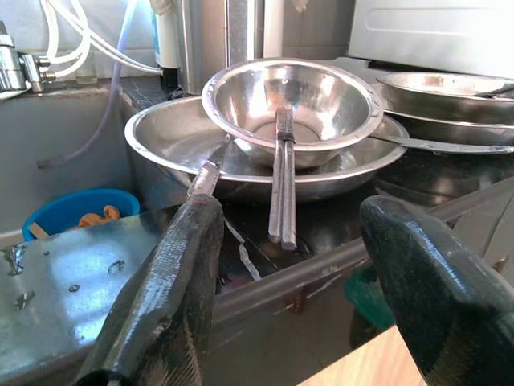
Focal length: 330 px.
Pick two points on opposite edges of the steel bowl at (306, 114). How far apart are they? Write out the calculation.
Real size ≈ 11.4 cm
Edge pixels: (203, 103), (379, 122)
Apparent size = √((379 − 203)² + (122 − 103)²) = 177 px
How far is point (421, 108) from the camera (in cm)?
28.2
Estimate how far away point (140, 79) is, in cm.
53.5
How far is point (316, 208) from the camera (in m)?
0.19
